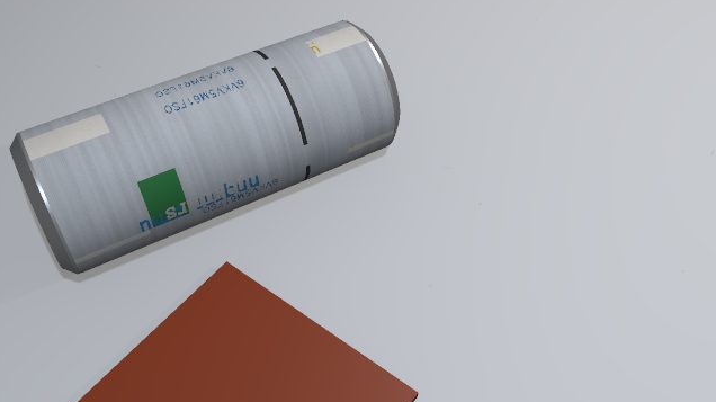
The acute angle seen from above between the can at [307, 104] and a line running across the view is 30 degrees.
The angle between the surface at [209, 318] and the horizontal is 0 degrees.
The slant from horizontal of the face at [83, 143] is 11 degrees.
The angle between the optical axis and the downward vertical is 40 degrees.
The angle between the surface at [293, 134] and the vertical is 30 degrees.
